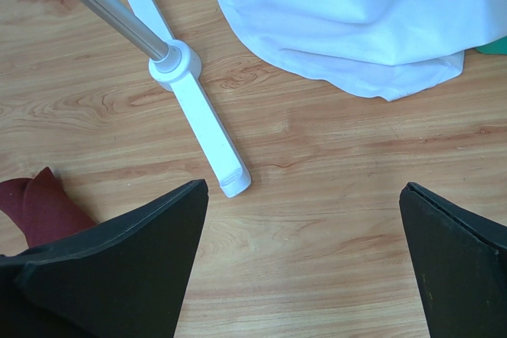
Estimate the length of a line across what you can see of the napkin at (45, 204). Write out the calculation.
Physical span ~ 6.7 cm
Opposite edges: (17, 226), (64, 190)
Span in the image = sqrt((64 - 17)**2 + (226 - 190)**2) = 59 px
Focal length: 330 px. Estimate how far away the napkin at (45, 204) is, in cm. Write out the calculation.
Distance from the camera = focal length * physical span / span in the image = 330 * 6.7 / 59 = 37.5 cm
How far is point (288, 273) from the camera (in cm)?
33.1
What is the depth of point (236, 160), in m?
0.351
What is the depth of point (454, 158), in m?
0.326
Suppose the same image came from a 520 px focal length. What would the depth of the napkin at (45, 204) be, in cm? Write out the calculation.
Distance from the camera = focal length * physical span / span in the image = 520 * 6.7 / 59 = 59.1 cm
